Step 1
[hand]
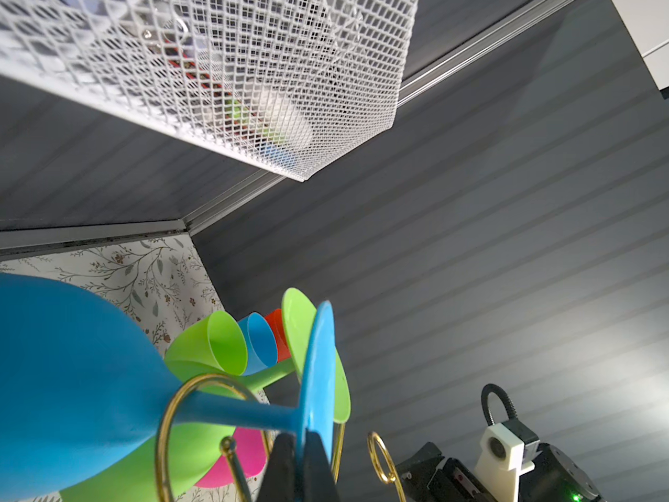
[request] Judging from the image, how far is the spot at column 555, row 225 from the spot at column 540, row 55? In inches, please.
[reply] approximately 12.0 in
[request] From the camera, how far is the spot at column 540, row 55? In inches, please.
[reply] approximately 28.4 in
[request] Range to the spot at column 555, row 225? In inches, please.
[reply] approximately 29.4 in
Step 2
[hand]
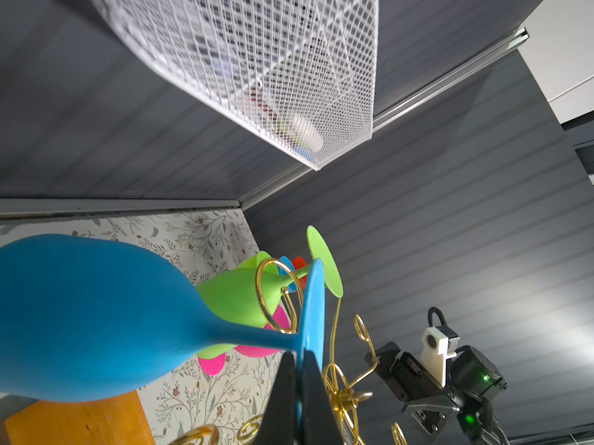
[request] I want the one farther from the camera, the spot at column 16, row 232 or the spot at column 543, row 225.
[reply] the spot at column 543, row 225
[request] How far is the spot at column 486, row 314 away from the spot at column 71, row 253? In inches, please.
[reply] approximately 37.7 in
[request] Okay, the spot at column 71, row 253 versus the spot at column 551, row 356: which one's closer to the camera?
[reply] the spot at column 71, row 253
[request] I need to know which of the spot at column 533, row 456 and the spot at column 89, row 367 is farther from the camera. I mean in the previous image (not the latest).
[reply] the spot at column 533, row 456
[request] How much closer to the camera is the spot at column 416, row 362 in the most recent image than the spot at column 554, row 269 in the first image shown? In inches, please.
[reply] 11.7 in
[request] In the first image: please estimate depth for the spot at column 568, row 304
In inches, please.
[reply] approximately 29.9 in
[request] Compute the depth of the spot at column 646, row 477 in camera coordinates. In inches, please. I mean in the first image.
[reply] approximately 30.7 in
